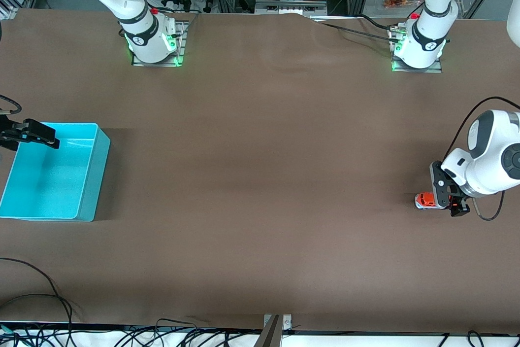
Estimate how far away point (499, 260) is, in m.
1.020
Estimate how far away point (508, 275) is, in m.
1.007
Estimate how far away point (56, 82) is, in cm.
123.4
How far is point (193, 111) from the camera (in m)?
1.187
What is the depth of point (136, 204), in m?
1.073
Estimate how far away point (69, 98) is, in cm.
121.1
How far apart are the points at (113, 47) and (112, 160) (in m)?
0.481
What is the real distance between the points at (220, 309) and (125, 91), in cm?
86.6
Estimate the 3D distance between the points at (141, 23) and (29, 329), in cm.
103.4
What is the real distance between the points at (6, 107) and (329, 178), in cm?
123.1
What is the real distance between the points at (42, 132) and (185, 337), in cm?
65.9
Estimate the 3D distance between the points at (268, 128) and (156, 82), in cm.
47.3
